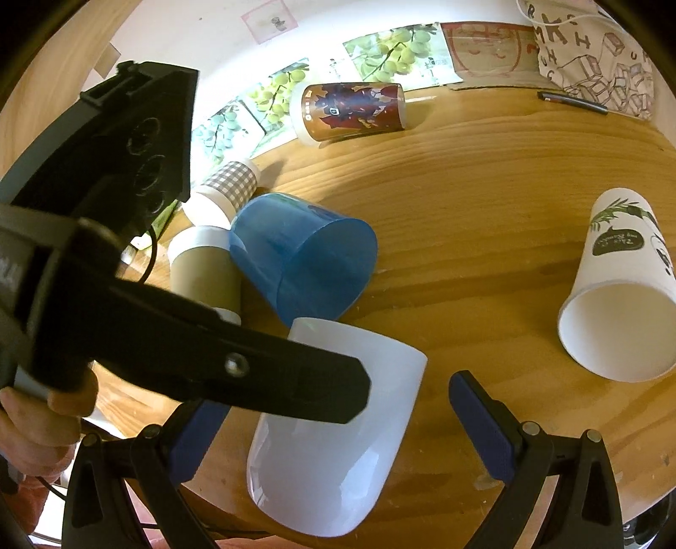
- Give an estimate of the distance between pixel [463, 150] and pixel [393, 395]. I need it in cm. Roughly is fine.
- About 22 cm apart.
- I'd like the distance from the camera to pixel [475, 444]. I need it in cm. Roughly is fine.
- I'd estimate 8 cm.
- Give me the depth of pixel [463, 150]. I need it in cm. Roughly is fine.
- Close to 19 cm.
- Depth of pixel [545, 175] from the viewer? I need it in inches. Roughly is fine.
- 6 in or so.
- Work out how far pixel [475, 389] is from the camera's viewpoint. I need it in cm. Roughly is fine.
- Maybe 9 cm.
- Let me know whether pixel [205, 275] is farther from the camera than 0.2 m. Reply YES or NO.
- NO
